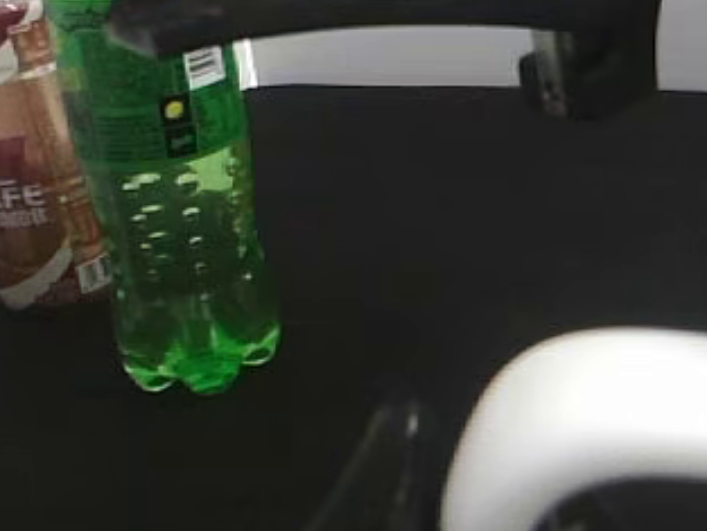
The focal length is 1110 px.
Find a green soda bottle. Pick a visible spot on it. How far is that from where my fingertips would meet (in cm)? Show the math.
Where the fingertips would meet: at (456, 486), depth ≈ 12.0 cm
Green soda bottle: at (177, 163), depth ≈ 38.0 cm
Forward = object depth − fingertip depth = 38.0 − 12.0 = 26.0 cm
Right of the fingertips ≈ -9.1 cm
Down from the fingertips ≈ -4.2 cm
Straight-line distance = √(forward² + right² + down²) = √(26.0² + (-9.1)² + (-4.2)²) = 27.9 cm
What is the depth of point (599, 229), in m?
0.506
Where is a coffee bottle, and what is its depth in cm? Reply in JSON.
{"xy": [19, 129], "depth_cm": 45.1}
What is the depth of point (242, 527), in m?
0.337
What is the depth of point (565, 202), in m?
0.537
